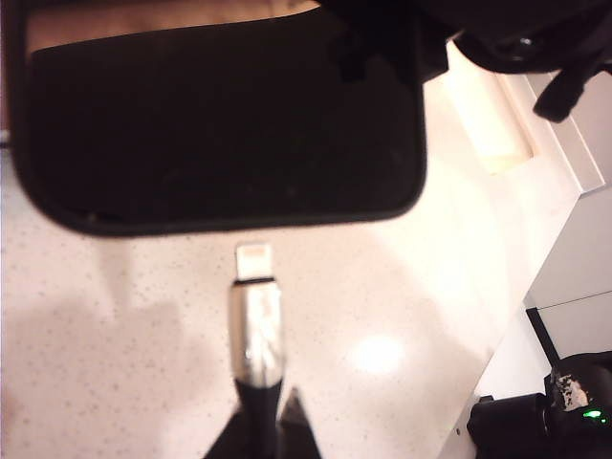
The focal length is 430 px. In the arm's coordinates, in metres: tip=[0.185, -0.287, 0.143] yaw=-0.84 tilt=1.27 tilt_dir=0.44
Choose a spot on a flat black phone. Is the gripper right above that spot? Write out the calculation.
Flat black phone: at (220, 120)
Going straight down, the gripper lands at: (130, 446)
Gap right in the picture ≈ -0.041 m, ignoring height (the point only appears right of the landing spot because of the viewpoint)
Gap up in the picture ≈ 0.034 m
Picture right, in the arm's axes = (cos(yaw), sin(yaw)) = (cos(-0.84), sin(-0.84)) = (0.667, -0.745)
Picture up, in the arm's axes = (-sin(yaw), cos(yaw)) = (0.745, 0.667)
Move = gap right × picture right + gap up × picture up = -0.041 × (0.667, -0.745) + 0.034 × (0.745, 0.667) = (-0.002, 0.053) m
New position = tip + move = (0.185, -0.287) + (-0.002, 0.053) = (0.183, -0.234) m
Length of the move = √((-0.002)² + 0.053²) = 0.053 m
Lined up (within 0.02 m)? 0.053 ≥ 0.02, so no
